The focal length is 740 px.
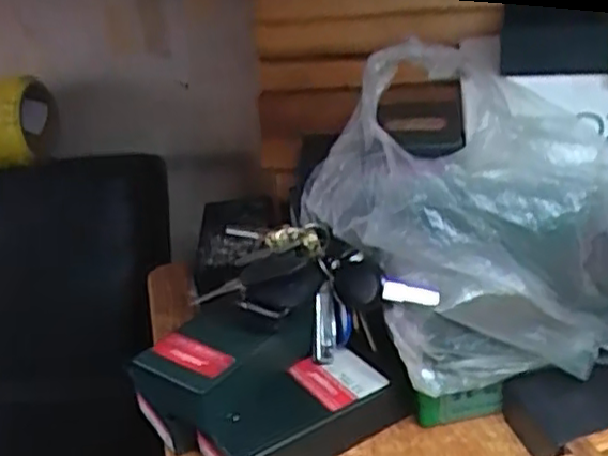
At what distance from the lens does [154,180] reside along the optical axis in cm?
73.5

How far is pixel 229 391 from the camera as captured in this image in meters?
0.420

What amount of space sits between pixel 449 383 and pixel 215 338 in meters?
0.141

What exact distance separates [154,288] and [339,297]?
0.238 metres

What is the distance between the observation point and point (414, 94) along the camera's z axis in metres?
0.547

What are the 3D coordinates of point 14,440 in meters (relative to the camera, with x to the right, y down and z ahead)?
(-0.323, 0.237, 0.826)

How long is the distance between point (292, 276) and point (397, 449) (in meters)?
0.119

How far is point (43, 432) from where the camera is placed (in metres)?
0.822

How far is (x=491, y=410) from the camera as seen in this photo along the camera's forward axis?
0.455 meters

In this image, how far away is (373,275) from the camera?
1.471 feet

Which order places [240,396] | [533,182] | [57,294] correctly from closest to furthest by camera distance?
[533,182] → [240,396] → [57,294]

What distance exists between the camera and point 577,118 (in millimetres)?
423

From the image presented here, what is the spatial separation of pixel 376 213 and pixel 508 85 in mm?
102

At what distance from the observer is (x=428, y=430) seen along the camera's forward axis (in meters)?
0.449

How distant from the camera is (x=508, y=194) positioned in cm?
39.2

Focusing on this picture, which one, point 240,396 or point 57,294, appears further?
point 57,294

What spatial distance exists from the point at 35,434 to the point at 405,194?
1.947ft

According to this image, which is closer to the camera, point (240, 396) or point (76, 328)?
point (240, 396)

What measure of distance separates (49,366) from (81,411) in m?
0.065

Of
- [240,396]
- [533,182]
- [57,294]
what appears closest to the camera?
[533,182]

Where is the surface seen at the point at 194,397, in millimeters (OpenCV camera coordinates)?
(-61, 94, 413)

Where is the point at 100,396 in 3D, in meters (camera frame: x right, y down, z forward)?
(-0.223, 0.184, 0.812)

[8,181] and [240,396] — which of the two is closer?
[240,396]
